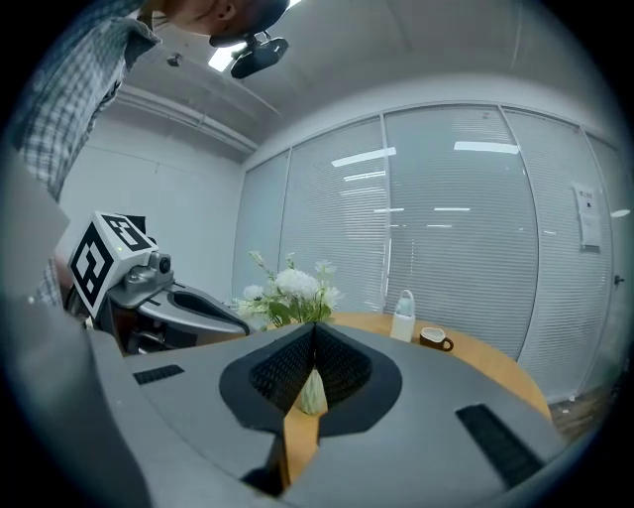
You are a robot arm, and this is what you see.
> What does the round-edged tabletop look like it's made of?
It seems to be made of light-coloured wood or a wood-look laminate.
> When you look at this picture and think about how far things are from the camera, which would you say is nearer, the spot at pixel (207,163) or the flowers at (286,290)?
The flowers at (286,290)
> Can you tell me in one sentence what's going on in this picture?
A fisheye view over a grey gripper shows a wooden table with white flowers, a mug and a white bottle-like item, with a person in a checked shirt at the left and a wall of glass panels with blinds behind.
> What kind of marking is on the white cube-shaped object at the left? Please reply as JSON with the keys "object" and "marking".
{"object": "white cube", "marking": "black and white square fiducial-style patterns"}
